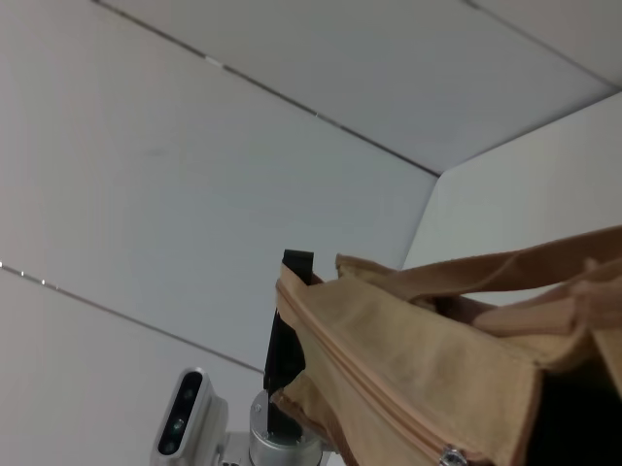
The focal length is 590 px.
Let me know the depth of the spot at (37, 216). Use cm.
83.9
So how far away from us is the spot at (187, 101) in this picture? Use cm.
90.2
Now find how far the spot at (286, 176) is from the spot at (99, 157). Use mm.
276
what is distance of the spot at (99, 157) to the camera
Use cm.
86.5
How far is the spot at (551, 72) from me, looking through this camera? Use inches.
25.1
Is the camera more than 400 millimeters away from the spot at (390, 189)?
Yes.
